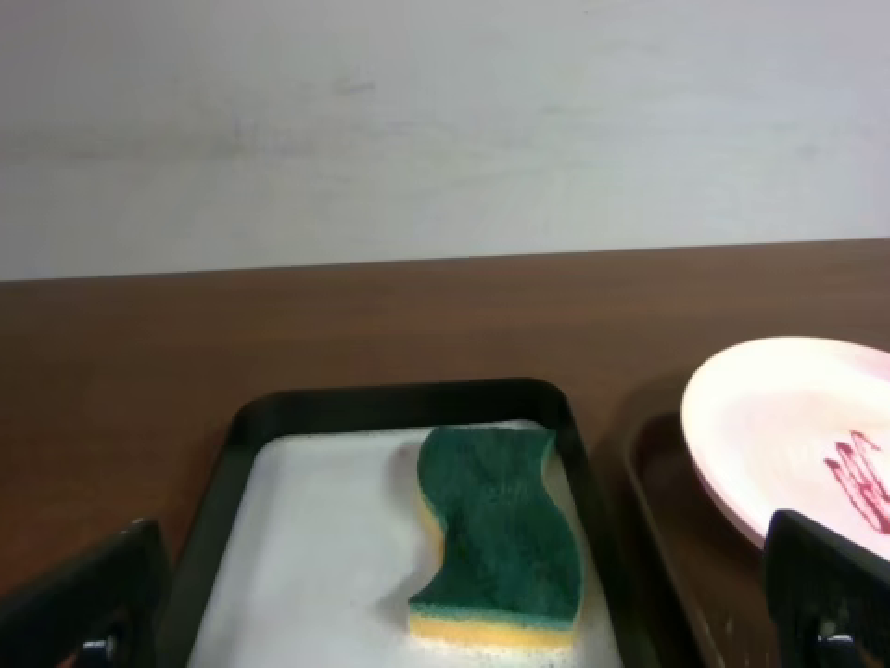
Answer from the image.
Out of the green-and-yellow sponge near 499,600 and the tray near 306,557, which is closer to the end effector?
A) the green-and-yellow sponge B) the tray
Answer:
A) the green-and-yellow sponge
